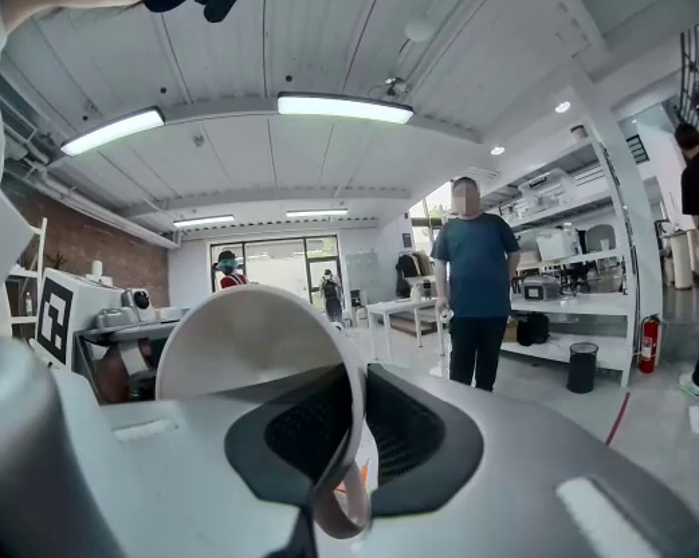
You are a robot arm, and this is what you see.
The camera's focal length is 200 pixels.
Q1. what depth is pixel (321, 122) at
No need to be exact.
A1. 190 cm

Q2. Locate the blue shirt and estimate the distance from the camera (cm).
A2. (476, 278), 118 cm

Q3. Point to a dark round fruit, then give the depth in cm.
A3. not in the image

